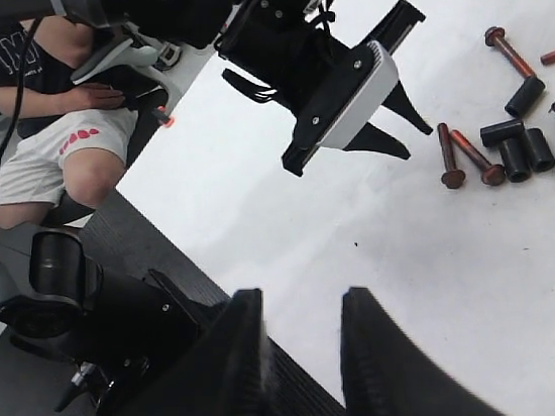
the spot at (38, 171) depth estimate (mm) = 1499
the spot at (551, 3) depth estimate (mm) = 461
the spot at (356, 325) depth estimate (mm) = 100
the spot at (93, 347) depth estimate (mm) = 528
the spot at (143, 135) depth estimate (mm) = 1488
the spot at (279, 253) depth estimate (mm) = 528
